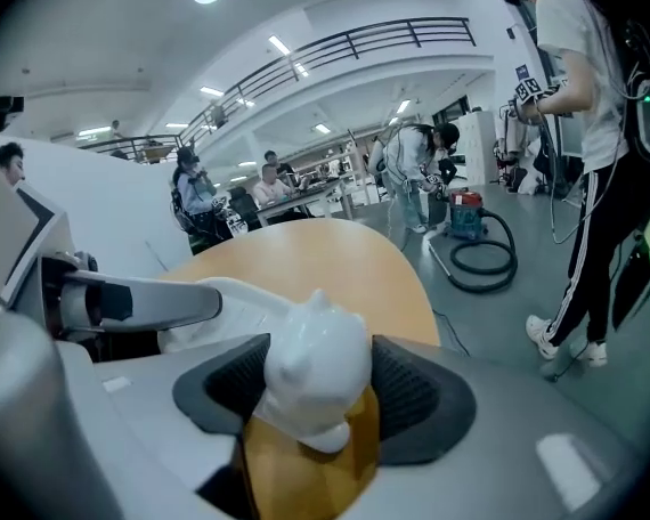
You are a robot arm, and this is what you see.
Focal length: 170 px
vacuum hose pixel: [479, 246]
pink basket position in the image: not in this picture
which nearer the spot at pixel [303, 111] or the spot at pixel [415, 148]: spot at pixel [415, 148]
